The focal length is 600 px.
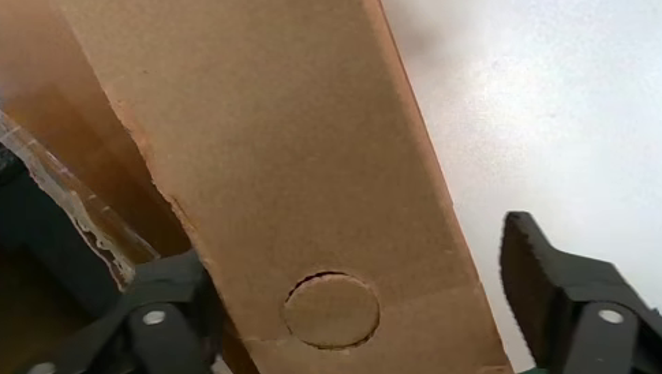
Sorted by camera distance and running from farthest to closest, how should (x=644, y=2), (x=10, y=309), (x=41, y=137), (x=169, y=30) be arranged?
1. (x=10, y=309)
2. (x=644, y=2)
3. (x=41, y=137)
4. (x=169, y=30)

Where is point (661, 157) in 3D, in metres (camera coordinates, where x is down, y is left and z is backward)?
(-0.018, -0.209, -0.378)

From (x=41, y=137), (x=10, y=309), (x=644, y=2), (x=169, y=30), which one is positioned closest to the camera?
(x=169, y=30)

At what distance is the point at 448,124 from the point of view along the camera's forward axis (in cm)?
37.8

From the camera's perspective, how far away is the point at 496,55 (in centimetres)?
35.9

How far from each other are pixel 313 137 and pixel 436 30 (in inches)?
10.30

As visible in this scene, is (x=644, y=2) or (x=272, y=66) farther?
(x=644, y=2)

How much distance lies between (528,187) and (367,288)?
294 mm

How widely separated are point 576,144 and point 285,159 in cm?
30.8

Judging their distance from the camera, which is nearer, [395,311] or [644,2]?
[395,311]

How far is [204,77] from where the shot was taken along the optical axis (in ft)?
0.371

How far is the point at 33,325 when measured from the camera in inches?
19.22

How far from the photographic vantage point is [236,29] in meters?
0.110

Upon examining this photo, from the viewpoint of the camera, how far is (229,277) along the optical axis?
0.415ft

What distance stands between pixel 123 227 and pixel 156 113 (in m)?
0.084

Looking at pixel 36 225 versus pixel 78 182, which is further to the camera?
pixel 36 225

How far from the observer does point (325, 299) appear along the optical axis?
0.126m

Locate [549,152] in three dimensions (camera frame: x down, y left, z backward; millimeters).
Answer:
(-22, -139, -381)

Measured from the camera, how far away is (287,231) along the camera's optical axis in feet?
0.401

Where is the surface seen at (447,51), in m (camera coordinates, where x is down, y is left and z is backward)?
(-0.081, -0.069, -0.360)

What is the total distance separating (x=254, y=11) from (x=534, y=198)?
1.063 feet

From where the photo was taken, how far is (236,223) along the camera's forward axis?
0.402ft

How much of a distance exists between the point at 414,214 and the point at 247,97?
0.040m
